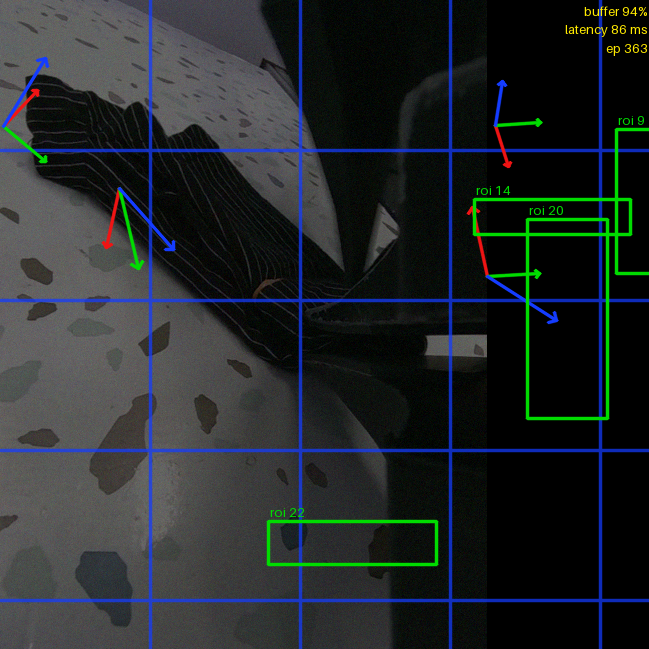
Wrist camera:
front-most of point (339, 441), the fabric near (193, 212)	point (339, 441)
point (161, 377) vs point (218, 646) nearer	point (218, 646)
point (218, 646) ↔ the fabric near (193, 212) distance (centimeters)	15
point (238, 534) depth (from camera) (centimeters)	10
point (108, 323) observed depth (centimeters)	13
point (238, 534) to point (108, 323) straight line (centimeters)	8
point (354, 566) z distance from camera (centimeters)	11
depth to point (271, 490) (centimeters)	11
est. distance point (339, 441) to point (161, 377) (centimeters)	6
